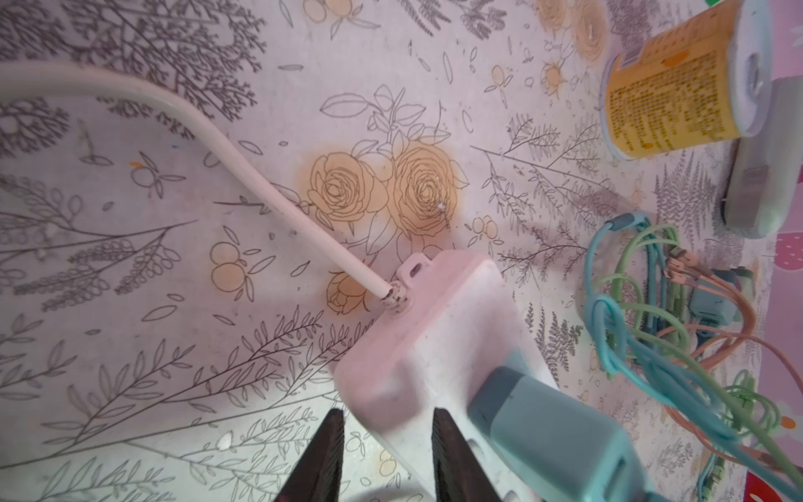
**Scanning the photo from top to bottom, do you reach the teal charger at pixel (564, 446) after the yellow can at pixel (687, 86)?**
yes

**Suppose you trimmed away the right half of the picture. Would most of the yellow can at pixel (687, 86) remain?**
no

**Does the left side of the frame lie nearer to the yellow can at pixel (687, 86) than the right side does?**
no

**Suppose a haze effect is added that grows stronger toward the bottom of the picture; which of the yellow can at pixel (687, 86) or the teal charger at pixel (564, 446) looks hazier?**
the teal charger

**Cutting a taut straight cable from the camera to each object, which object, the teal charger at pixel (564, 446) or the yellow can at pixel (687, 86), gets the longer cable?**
the yellow can

